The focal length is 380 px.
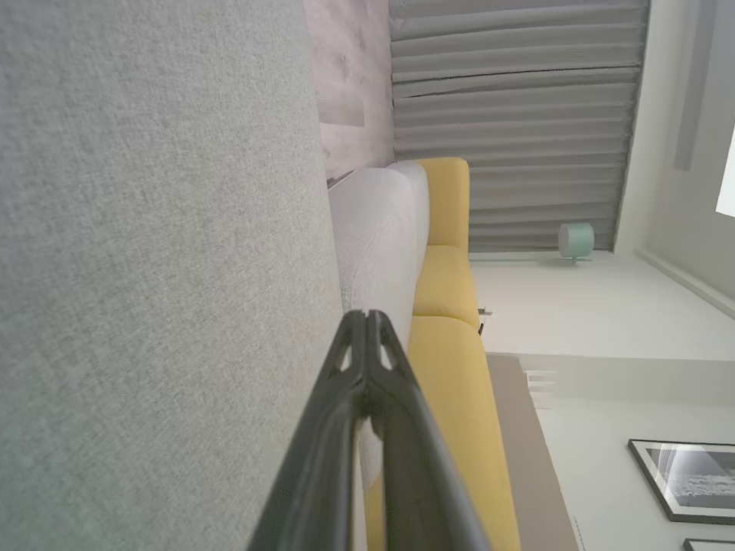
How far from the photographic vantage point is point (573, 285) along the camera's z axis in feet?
9.255

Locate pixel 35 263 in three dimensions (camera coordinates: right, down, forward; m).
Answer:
(-0.092, -0.003, 0.099)

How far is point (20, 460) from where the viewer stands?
94 mm

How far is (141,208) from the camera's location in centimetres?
13.5

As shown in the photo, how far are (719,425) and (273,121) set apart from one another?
97.37 inches

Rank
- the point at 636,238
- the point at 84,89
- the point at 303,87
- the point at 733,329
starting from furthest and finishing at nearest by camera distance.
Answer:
the point at 636,238, the point at 733,329, the point at 303,87, the point at 84,89

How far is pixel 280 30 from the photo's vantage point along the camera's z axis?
0.272m

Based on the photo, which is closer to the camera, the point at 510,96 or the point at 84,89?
the point at 84,89

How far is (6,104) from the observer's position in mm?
93

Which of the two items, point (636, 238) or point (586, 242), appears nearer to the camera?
point (586, 242)

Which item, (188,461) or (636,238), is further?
(636,238)

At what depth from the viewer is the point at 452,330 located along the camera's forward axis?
164.2 centimetres

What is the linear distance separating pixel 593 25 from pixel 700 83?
2.978 feet

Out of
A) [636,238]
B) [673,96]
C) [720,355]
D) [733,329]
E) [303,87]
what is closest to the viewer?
[303,87]

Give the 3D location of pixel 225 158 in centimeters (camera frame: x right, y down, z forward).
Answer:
(-7.1, -5.9, 18.8)

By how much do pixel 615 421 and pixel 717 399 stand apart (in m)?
0.587

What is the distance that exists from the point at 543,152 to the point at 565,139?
7.76 inches

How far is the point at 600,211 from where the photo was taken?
3457mm

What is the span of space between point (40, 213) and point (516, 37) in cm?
379.7

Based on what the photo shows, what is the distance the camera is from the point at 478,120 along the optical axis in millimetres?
3355

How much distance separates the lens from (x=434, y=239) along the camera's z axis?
9.440 feet

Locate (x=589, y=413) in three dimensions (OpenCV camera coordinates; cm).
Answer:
(115.0, 71.5, 189.2)

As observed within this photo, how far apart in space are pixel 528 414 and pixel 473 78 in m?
2.848
